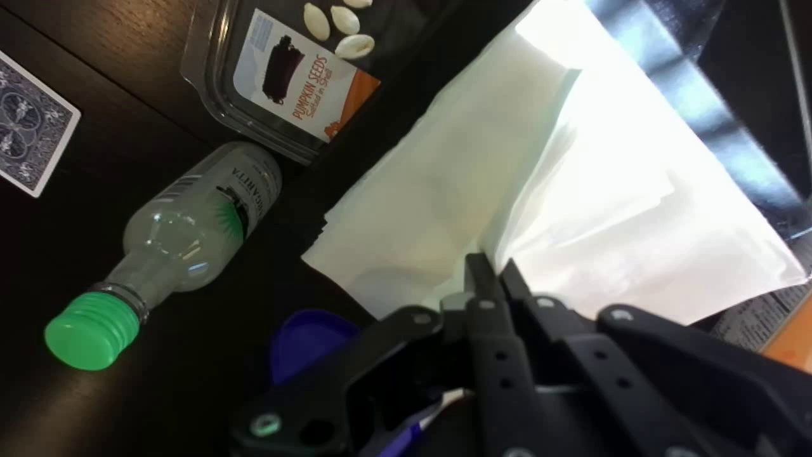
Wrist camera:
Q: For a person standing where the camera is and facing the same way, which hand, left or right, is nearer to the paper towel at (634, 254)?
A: right
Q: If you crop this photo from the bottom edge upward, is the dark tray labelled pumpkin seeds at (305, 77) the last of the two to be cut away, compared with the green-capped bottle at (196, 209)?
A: yes
